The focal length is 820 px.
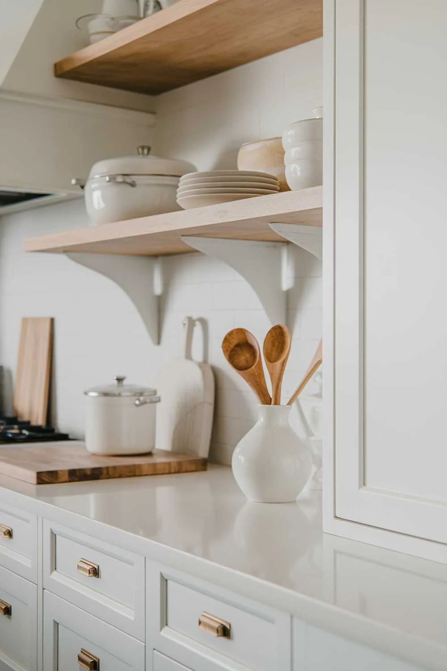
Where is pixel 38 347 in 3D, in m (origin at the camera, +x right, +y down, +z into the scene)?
(-0.73, 0.05, 3.24)

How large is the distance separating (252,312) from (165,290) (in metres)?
0.44

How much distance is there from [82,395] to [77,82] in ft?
3.63

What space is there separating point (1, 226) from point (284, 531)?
250 centimetres

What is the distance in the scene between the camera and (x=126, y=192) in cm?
219

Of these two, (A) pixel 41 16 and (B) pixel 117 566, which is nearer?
(B) pixel 117 566

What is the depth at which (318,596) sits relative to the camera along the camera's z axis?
112cm

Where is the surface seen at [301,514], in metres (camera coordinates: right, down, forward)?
(0.16, 0.36, 1.65)

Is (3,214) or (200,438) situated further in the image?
(3,214)

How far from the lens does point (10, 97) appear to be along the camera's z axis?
2395 millimetres

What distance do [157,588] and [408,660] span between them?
57 centimetres

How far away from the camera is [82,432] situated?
2.98 meters

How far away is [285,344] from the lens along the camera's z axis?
178 cm

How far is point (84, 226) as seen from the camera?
2918mm

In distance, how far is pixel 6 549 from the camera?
77.5 inches

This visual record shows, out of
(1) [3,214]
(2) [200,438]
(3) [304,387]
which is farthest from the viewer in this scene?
(1) [3,214]

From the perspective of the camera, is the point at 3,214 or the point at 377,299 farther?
the point at 3,214

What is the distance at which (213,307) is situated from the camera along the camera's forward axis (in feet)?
7.75

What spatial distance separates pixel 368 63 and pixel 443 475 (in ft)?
2.23

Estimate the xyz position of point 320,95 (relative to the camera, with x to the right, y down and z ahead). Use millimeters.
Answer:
(238, -588, 2020)

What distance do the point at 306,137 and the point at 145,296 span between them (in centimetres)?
109

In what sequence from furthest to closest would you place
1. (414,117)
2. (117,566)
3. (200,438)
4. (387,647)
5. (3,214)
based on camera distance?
(3,214) → (200,438) → (117,566) → (414,117) → (387,647)

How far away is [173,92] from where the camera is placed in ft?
8.46
